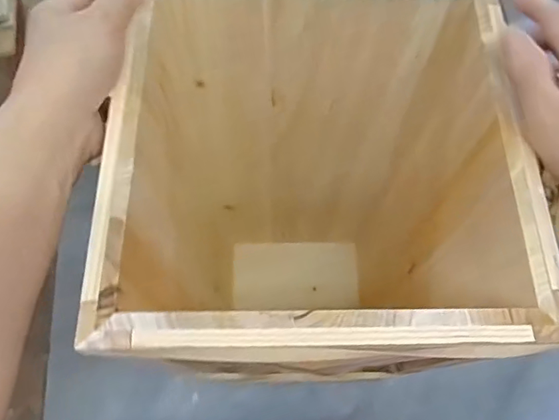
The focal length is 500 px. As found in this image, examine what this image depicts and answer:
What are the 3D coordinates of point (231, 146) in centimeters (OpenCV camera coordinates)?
(-4.5, -6.1, 48.4)

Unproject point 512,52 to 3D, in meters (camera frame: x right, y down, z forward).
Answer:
(0.142, -0.095, 0.300)

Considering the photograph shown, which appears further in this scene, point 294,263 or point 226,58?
point 294,263

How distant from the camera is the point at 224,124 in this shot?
463mm

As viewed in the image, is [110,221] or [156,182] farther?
[156,182]

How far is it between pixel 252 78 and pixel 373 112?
11.5 cm

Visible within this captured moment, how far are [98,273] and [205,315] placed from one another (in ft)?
0.204

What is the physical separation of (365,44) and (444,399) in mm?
497

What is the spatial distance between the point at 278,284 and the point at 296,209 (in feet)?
0.452

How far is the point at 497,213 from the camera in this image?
0.307 m

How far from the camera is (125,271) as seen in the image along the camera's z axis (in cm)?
27.5

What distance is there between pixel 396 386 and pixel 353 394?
0.196ft

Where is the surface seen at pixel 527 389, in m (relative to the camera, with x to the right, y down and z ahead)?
(0.346, 0.249, 0.673)

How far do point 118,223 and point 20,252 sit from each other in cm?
4.9

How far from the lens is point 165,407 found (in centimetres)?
65.7

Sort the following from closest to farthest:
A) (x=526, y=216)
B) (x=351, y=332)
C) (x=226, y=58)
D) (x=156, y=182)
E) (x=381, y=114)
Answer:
(x=351, y=332) < (x=526, y=216) < (x=156, y=182) < (x=226, y=58) < (x=381, y=114)

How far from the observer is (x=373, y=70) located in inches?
16.18

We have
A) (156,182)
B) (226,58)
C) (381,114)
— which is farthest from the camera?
(381,114)

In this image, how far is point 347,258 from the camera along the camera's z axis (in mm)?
704

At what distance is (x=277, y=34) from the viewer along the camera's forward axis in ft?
1.256

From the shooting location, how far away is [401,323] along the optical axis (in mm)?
256

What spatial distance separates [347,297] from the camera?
0.668 metres

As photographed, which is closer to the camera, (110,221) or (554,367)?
(110,221)
